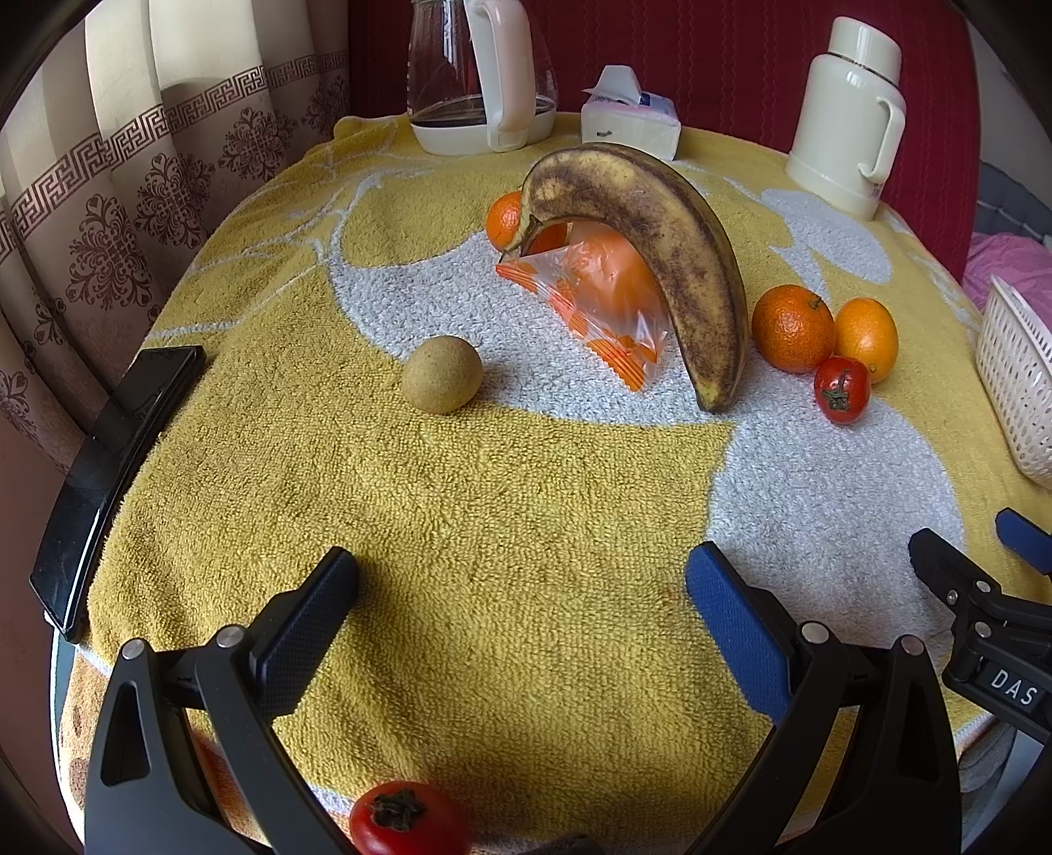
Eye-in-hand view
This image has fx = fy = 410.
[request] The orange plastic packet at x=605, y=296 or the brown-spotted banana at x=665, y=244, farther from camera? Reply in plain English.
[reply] In terms of distance to the camera, between the orange plastic packet at x=605, y=296 and the brown-spotted banana at x=665, y=244 the larger belongs to the orange plastic packet.
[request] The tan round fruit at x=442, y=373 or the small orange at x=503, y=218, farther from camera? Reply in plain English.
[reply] In terms of distance to the camera, between the tan round fruit at x=442, y=373 and the small orange at x=503, y=218 the larger belongs to the small orange.
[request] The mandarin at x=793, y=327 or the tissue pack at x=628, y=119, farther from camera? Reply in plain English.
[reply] In terms of distance to the camera, between the mandarin at x=793, y=327 and the tissue pack at x=628, y=119 the larger belongs to the tissue pack.
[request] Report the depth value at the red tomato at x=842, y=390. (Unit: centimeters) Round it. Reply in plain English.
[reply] The estimated depth of the red tomato at x=842, y=390 from the camera is 12 cm.
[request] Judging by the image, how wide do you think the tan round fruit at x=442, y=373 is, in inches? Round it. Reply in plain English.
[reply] Measured across, the tan round fruit at x=442, y=373 comes to 1 in.
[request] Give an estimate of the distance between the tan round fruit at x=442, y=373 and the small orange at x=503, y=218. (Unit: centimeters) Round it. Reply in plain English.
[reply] A straight line from the tan round fruit at x=442, y=373 to the small orange at x=503, y=218 would be 10 cm long.
